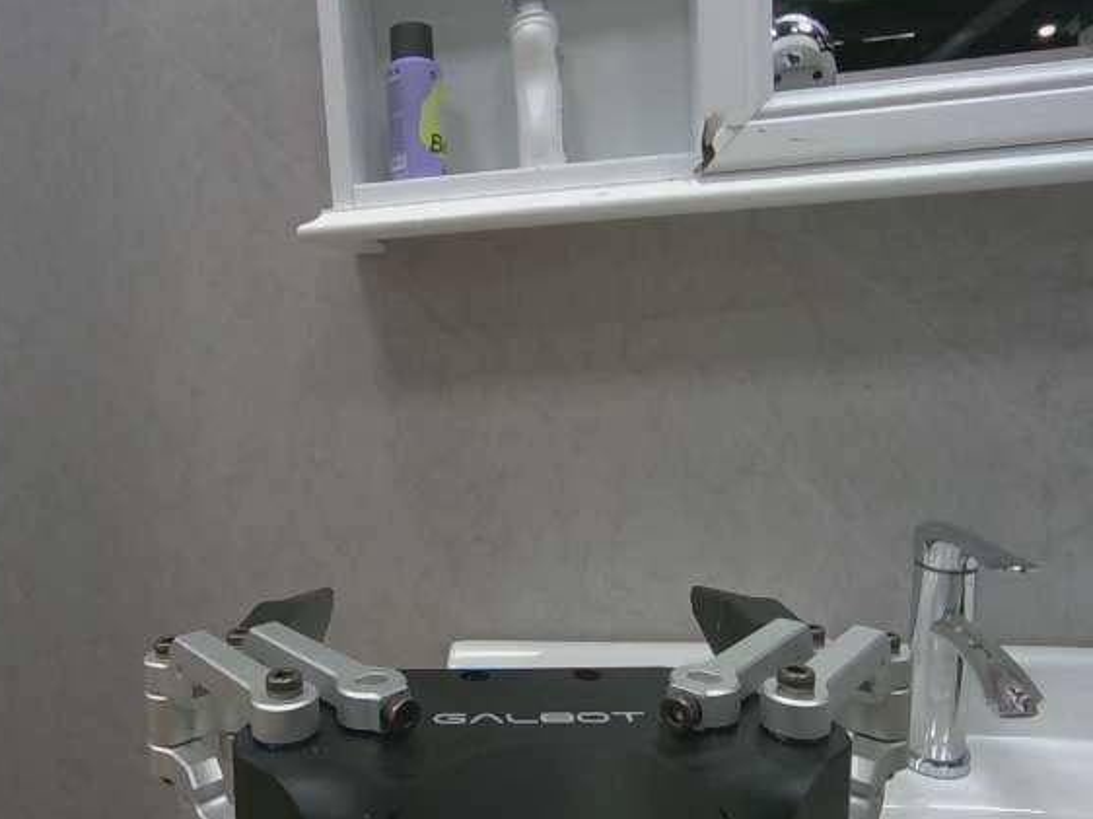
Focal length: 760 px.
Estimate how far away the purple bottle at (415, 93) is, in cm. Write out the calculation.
True size ≈ 11.9 cm
Endpoints: (412, 21), (419, 177)
Apparent size = sqrt((419 - 412)^2 + (177 - 21)^2) = 156 px
Depth = focal length * true size / apparent size = 760 * 11.9 / 156 = 58.0 cm
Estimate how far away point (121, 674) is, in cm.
80.4
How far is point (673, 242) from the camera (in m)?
0.64
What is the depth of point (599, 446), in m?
0.67
